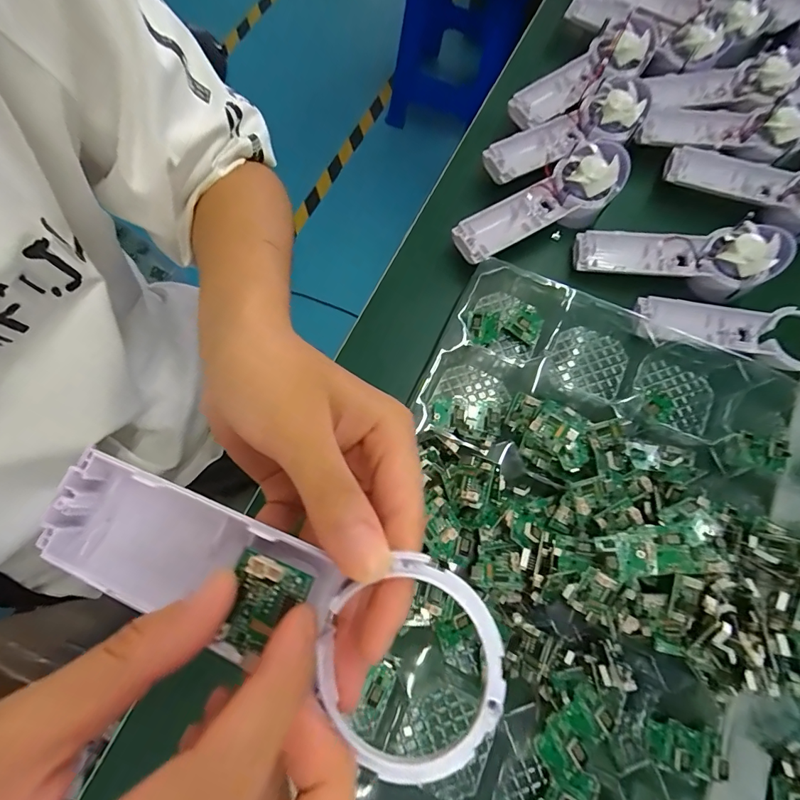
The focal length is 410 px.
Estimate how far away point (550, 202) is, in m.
0.371
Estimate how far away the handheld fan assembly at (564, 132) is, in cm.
41.3
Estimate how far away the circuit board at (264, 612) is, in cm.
13.5
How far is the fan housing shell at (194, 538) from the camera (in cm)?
14.6
